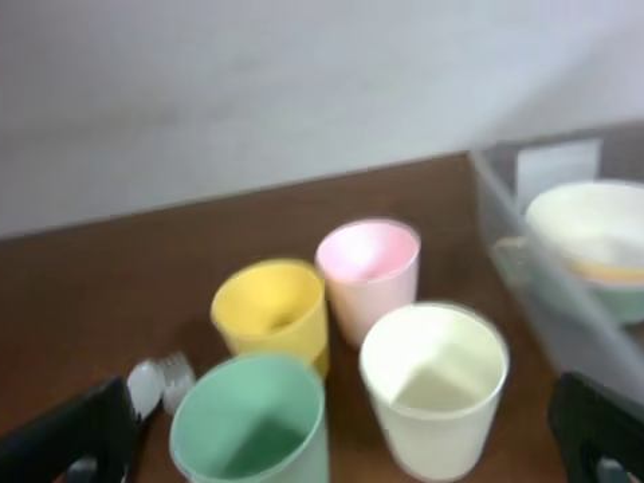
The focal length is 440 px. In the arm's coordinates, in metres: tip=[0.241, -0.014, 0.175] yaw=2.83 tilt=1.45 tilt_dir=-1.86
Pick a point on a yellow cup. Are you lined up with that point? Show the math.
Yellow cup: pixel (270, 317)
Where the gripper would land if it went straight down: below the picture
Error right in the picture ≈ -0.081 m
Error up in the picture ≈ 0.188 m
Picture right, in the arm's axes = (cos(yaw), sin(yaw)) = (cos(2.83), sin(2.83)) = (-0.952, 0.307)
Picture up, in the arm's axes = (-sin(yaw), cos(yaw)) = (-0.307, -0.952)
Move = error right * picture right + error up * picture up = -0.081 * (-0.952, 0.307) + 0.188 * (-0.307, -0.952) = (0.019, -0.204) m
Goal = tip + move = (0.241, -0.014) + (0.019, -0.204) = (0.260, -0.218) m
Length of the move = sqrt(0.019^2 + (-0.204)^2) = 0.205 m
Lined up (within 0.02 m)? 0.205 >= 0.02, so no
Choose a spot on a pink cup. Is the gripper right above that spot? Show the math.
Pink cup: pixel (368, 252)
Where the gripper would land if it went straight down: below the picture
Error right in the picture ≈ -0.001 m
Error up in the picture ≈ 0.236 m
Picture right, in the arm's axes = (cos(yaw), sin(yaw)) = (cos(2.83), sin(2.83)) = (-0.952, 0.307)
Picture up, in the arm's axes = (-sin(yaw), cos(yaw)) = (-0.307, -0.952)
Move = error right * picture right + error up * picture up = -0.001 * (-0.952, 0.307) + 0.236 * (-0.307, -0.952) = (-0.071, -0.225) m
Goal = tip + move = (0.241, -0.014) + (-0.071, -0.225) = (0.170, -0.239) m
Length of the move = sqrt((-0.071)^2 + (-0.225)^2) = 0.236 m
Lined up (within 0.02 m)? 0.236 >= 0.02, so no
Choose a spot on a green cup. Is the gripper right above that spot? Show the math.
Green cup: pixel (248, 435)
Where the gripper would land if it went straight down: below the picture
Error right in the picture ≈ -0.084 m
Error up in the picture ≈ 0.099 m
Picture right, in the arm's axes = (cos(yaw), sin(yaw)) = (cos(2.83), sin(2.83)) = (-0.952, 0.307)
Picture up, in the arm's axes = (-sin(yaw), cos(yaw)) = (-0.307, -0.952)
Move = error right * picture right + error up * picture up = -0.084 * (-0.952, 0.307) + 0.099 * (-0.307, -0.952) = (0.050, -0.120) m
Goal = tip + move = (0.241, -0.014) + (0.050, -0.120) = (0.291, -0.134) m
Length of the move = sqrt(0.050^2 + (-0.120)^2) = 0.130 m
Lined up (within 0.02 m)? 0.130 >= 0.02, so no
